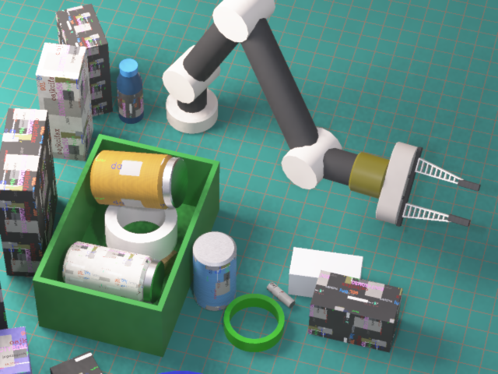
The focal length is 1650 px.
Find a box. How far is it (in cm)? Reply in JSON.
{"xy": [355, 311], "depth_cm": 247.2}
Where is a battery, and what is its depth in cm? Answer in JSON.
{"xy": [281, 294], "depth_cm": 257.1}
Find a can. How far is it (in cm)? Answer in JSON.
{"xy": [214, 270], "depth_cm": 248.1}
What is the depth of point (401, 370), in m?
2.502
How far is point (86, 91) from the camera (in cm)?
269.3
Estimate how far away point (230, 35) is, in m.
2.546
